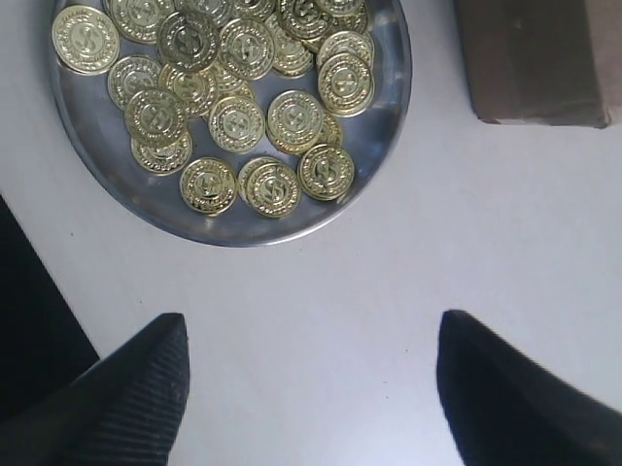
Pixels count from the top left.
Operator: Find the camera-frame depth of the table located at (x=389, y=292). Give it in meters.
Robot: 0.33
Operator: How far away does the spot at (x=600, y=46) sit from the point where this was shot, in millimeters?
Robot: 212
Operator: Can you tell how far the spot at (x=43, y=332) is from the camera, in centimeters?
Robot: 29
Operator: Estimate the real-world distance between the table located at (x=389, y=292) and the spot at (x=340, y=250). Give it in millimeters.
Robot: 46
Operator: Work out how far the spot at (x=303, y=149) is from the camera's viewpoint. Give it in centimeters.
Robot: 30
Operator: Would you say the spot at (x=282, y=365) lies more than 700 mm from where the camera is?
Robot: No
